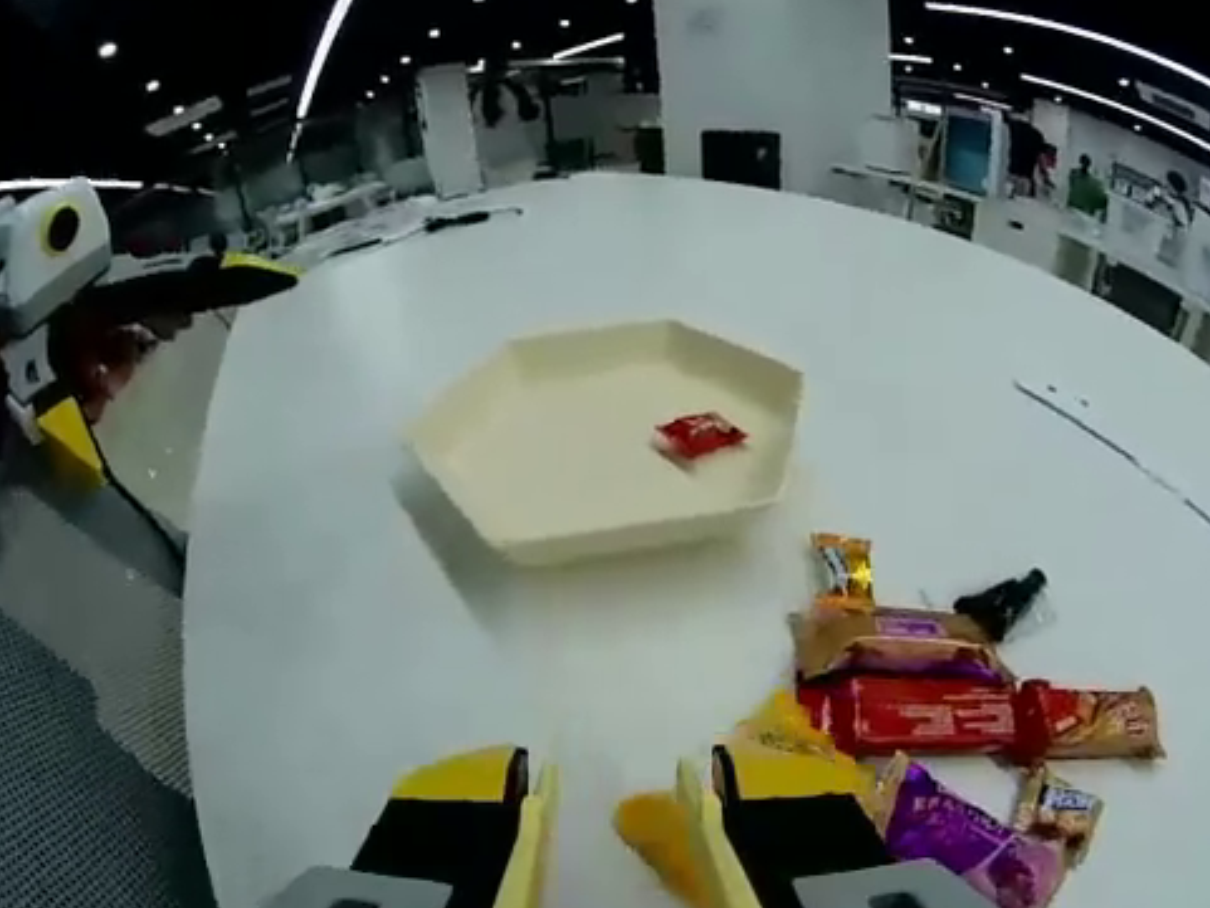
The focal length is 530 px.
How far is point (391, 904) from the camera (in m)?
0.050
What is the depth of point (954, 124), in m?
1.471
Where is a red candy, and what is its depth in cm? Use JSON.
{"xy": [693, 438], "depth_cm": 27.2}
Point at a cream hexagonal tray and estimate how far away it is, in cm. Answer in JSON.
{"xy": [537, 441], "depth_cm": 30.1}
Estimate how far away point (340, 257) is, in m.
0.919
